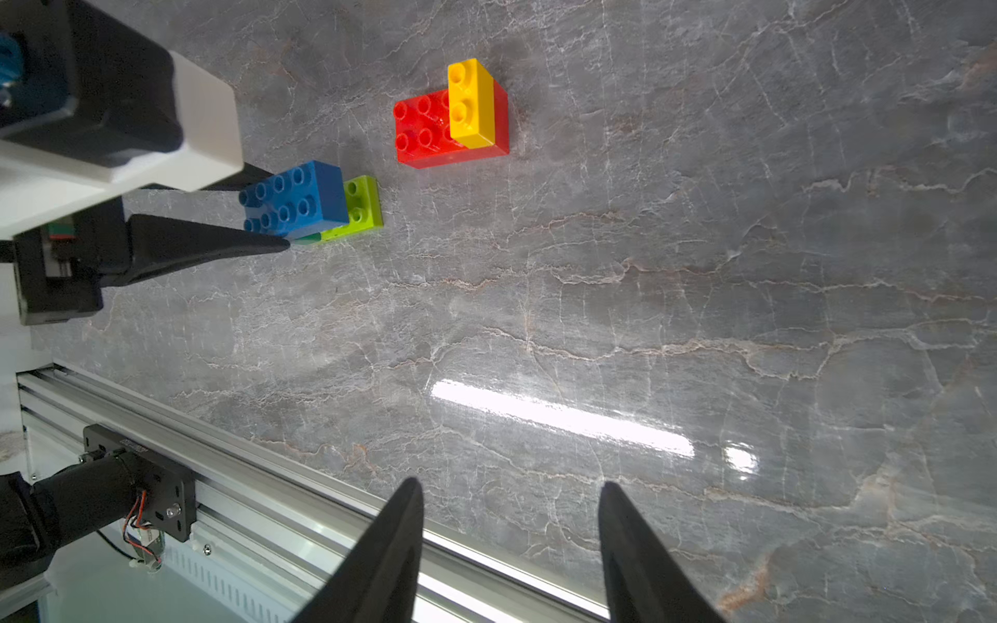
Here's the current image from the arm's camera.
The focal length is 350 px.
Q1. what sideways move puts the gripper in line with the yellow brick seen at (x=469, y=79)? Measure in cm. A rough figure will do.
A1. left: 2

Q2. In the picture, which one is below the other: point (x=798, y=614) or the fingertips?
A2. point (x=798, y=614)

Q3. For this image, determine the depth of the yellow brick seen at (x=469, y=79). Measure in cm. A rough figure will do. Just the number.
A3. 16

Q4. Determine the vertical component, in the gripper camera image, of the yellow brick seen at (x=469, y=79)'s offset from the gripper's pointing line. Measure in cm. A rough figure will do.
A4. up: 10

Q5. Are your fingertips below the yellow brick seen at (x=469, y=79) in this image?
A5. yes

